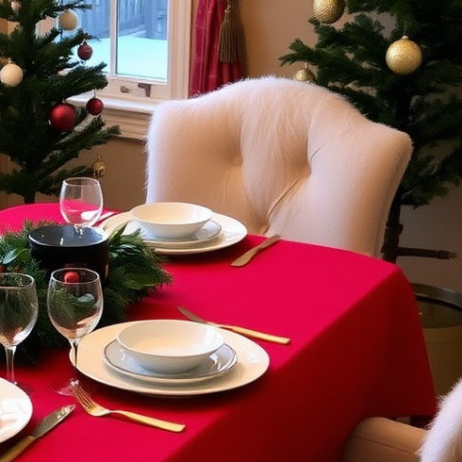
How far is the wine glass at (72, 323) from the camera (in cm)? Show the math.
Edges: (74, 268), (74, 395)
Actual size across the line of sight ≈ 17.3 cm
Size in the image = 395 − 268 = 127 px
Focal length ≈ 1310 px
Distance = focal length × actual size / size in the image = 1310 × 17.3 / 127 = 178.4 cm
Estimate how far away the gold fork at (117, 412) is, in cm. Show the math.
Edges: (69, 384), (181, 432)
Actual size across the line of sight ≈ 17.4 cm
Size in the image = √((181 − 69)² + (432 − 384)²) = 122 px
Distance = focal length × actual size / size in the image = 1310 × 17.4 / 122 = 186.8 cm
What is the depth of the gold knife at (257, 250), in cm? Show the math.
Edges: (233, 267), (278, 234)
Actual size across the line of sight ≈ 11.0 cm
Size in the image = √((278 − 233)² + (267 − 234)²) = 56 px
Distance = focal length × actual size / size in the image = 1310 × 11.0 / 56 = 257.3 cm
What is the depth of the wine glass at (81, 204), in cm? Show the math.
Edges: (82, 176), (82, 226)
Actual size across the line of sight ≈ 8.7 cm
Size in the image = 226 − 176 = 50 px
Distance = focal length × actual size / size in the image = 1310 × 8.7 / 50 = 227.9 cm
